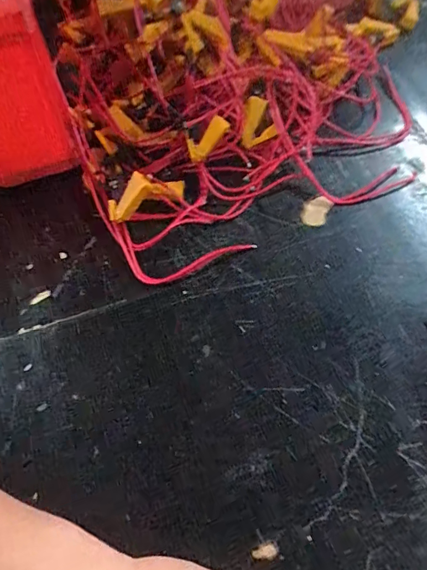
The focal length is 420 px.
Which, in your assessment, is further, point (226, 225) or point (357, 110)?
point (357, 110)

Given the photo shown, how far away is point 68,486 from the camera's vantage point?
264mm

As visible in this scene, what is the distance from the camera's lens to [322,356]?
0.992 feet

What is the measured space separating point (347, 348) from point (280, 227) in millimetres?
114

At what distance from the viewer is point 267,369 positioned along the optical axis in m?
0.30

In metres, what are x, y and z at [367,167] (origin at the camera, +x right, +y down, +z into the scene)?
(0.138, -0.105, 0.378)

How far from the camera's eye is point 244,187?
36.3cm

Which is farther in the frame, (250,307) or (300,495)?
(250,307)

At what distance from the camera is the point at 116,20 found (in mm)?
415

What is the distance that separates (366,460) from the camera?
0.27 meters

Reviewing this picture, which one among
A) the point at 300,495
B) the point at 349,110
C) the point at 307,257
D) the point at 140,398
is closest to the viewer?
the point at 300,495

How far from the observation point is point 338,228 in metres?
0.35

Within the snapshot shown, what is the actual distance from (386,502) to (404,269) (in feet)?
0.56

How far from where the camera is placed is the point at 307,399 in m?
0.29

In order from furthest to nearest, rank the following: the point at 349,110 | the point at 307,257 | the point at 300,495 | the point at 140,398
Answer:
the point at 349,110 > the point at 307,257 > the point at 140,398 > the point at 300,495

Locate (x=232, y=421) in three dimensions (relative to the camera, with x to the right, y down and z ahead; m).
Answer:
(0.012, 0.092, 0.283)

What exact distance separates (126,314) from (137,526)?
0.14m

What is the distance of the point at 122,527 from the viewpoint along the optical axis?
0.25m

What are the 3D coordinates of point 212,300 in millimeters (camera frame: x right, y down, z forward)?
(-1, 12, 324)

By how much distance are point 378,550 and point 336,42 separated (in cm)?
43.3

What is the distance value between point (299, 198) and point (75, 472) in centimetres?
26.9

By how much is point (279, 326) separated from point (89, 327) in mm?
141

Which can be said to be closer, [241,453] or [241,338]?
[241,453]
